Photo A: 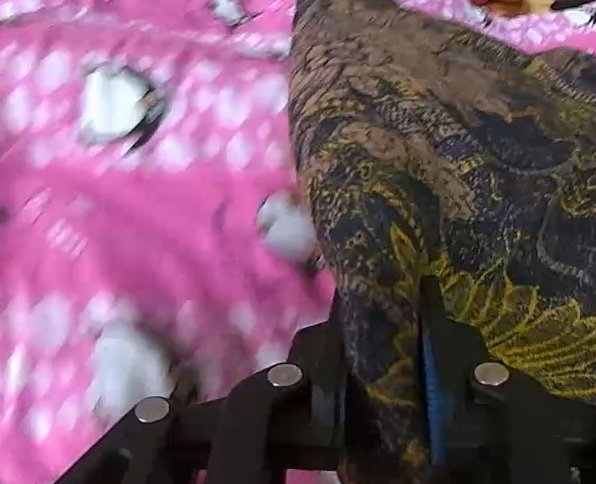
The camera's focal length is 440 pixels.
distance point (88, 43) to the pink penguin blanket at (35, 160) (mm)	71
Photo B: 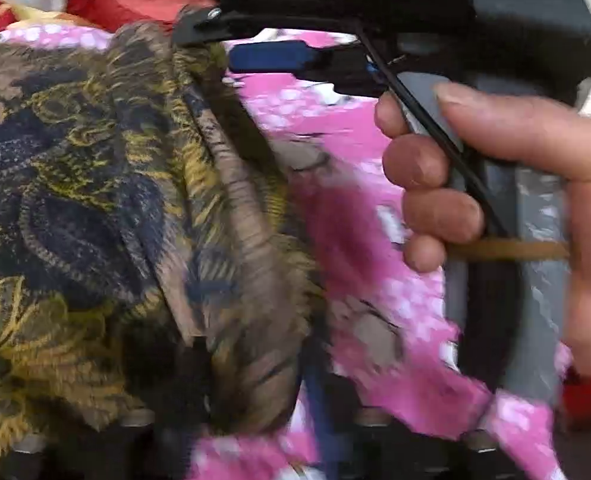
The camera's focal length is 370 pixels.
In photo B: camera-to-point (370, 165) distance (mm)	364
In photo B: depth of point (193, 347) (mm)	104
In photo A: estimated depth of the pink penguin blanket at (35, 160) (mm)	202
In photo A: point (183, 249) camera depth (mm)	212
